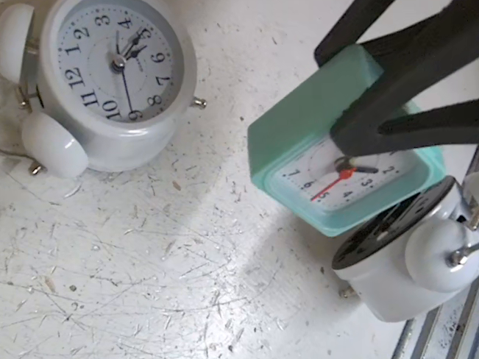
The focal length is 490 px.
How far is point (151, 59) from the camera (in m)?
0.256
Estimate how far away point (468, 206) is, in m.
0.272
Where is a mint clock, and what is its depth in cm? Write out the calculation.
Location: (335, 188)
Opposite edges: (293, 91), (379, 211)
Apparent size = √((379 - 293)² + (211 - 91)²) = 148 px
True size ≈ 6.4 cm
Distance from the camera = focal length · true size / apparent size = 490 · 6.4 / 148 = 21.2 cm
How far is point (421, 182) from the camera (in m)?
0.198
